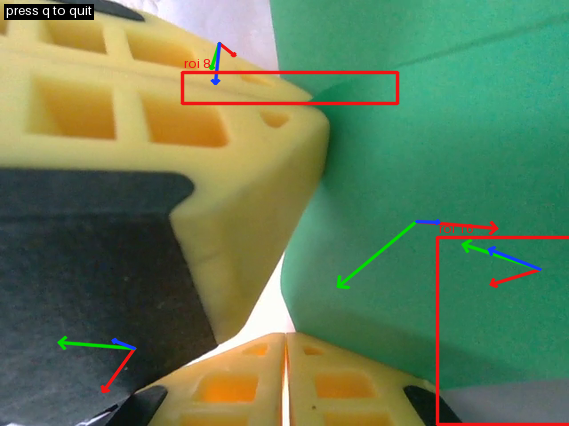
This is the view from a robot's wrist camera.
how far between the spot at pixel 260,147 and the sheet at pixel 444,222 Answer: ~3.0 centimeters
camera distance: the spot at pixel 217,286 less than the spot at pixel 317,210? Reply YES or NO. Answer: YES
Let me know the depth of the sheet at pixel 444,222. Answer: ~5.3 centimeters
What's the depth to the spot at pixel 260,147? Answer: ~4.4 centimeters
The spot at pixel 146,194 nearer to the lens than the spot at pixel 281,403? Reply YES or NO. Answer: YES
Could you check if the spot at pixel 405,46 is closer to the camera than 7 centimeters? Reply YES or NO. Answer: YES
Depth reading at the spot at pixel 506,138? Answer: ~4.4 centimeters
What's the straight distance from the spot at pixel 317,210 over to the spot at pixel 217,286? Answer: ~3.4 centimeters
